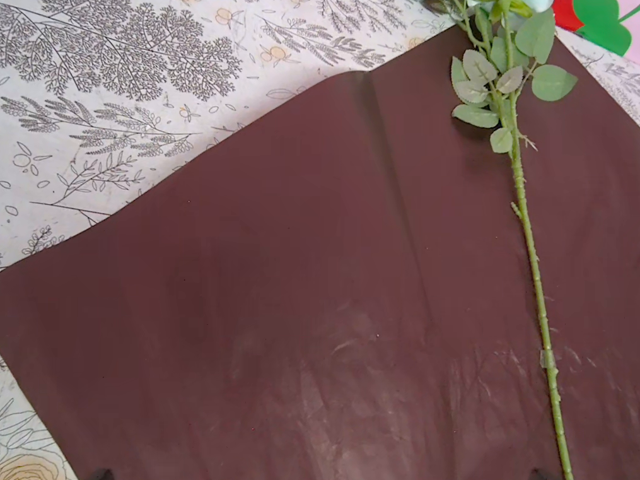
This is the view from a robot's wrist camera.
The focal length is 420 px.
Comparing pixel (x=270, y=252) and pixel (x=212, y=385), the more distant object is pixel (x=270, y=252).
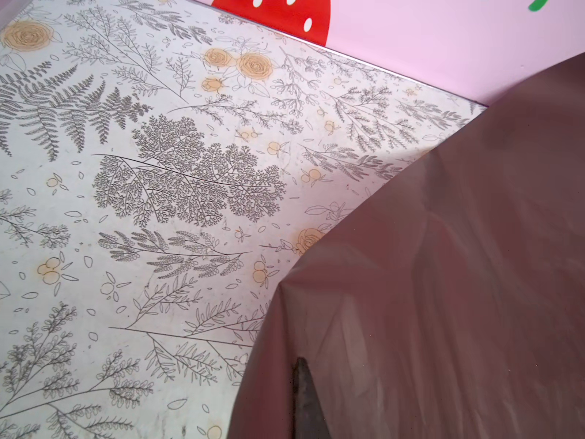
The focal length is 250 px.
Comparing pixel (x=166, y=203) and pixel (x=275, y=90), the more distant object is pixel (x=275, y=90).
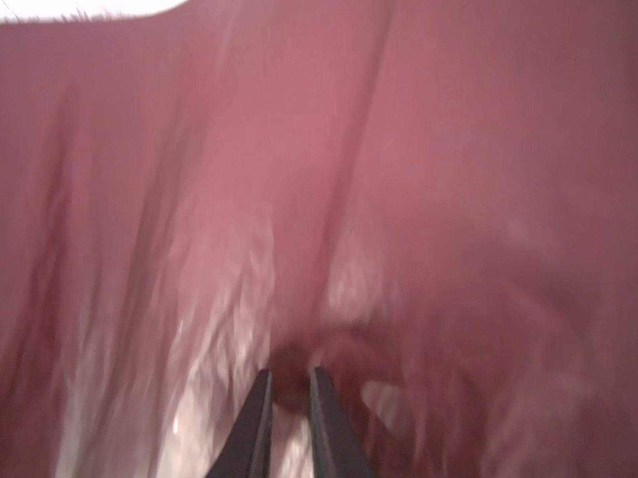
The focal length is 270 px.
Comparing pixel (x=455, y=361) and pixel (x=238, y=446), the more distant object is pixel (x=455, y=361).
